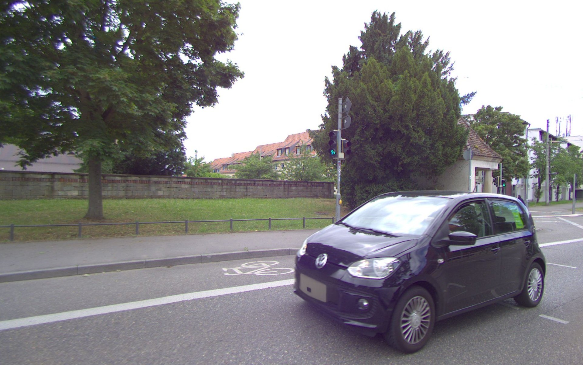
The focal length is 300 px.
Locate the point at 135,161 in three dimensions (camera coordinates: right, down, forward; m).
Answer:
(-8.69, -1.24, 16.39)

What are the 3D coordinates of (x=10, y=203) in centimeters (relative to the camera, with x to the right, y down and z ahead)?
(-1004, 66, 1061)

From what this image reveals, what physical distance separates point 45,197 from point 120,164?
4.25 meters

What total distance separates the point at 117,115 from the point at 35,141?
225 cm

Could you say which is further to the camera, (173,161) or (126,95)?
(173,161)

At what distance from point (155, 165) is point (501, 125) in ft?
107

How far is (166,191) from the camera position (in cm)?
1708

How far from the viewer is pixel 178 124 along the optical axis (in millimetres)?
10703

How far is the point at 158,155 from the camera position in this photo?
16986mm

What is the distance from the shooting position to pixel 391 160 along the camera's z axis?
14233 mm

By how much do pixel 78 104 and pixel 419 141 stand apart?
39.1ft

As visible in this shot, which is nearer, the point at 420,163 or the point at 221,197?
the point at 420,163

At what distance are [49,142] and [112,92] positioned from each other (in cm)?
453

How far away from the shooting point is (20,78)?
22.4 ft

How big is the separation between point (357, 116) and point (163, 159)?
11.1 m

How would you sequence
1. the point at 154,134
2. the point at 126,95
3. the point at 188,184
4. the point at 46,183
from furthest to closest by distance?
the point at 188,184
the point at 46,183
the point at 154,134
the point at 126,95

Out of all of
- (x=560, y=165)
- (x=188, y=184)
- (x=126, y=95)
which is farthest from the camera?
(x=560, y=165)

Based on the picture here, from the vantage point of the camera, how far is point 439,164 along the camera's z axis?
12.9 meters

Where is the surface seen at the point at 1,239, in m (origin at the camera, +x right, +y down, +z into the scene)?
(-5.80, 1.04, 5.93)

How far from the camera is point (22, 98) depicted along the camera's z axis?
311 inches

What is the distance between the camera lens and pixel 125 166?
54.1 feet

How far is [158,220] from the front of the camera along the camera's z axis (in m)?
9.36

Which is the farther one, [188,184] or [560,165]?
[560,165]
